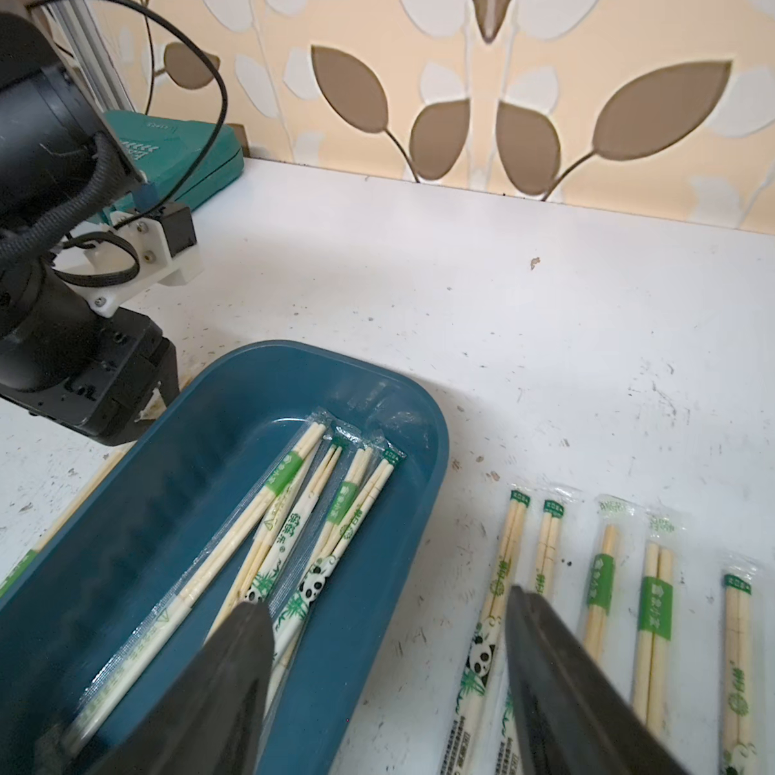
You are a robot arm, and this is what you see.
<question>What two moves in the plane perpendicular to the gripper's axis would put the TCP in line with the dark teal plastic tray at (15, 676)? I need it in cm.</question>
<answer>Left by 17.6 centimeters, down by 12.3 centimeters</answer>
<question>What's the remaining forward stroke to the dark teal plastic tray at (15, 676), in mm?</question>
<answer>Approx. 63 millimeters</answer>
